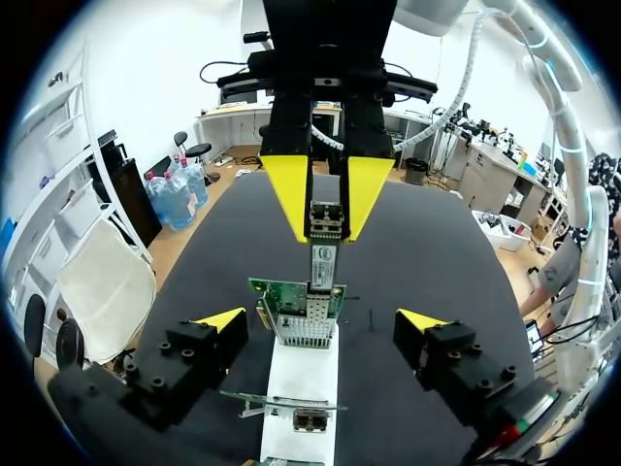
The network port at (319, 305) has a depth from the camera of 6 in.
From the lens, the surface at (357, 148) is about 4 in away.
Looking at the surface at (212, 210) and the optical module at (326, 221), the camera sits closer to the optical module at (326, 221).
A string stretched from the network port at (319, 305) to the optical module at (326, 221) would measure 3 in.
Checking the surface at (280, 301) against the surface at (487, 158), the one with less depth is the surface at (280, 301).
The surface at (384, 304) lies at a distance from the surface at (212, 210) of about 16 in.
